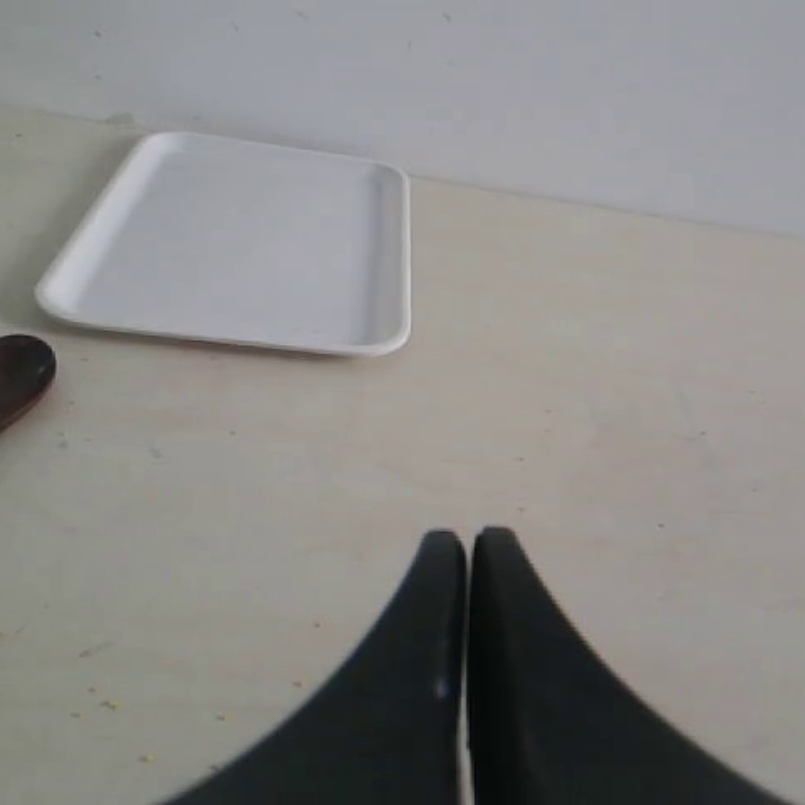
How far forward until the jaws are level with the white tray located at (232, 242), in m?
About 0.422 meters.
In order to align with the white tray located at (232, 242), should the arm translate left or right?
It's left for the white tray located at (232, 242).
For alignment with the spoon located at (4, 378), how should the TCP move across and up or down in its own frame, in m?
To line the gripper up with the spoon located at (4, 378) in its own frame, it should move 0.209 meters to the left and 0.063 meters down.
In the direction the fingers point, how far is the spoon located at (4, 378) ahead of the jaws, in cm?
Close to 25.0 centimeters.
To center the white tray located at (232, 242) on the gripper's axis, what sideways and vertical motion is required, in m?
Go 0.150 meters to the left and 0.037 meters down.
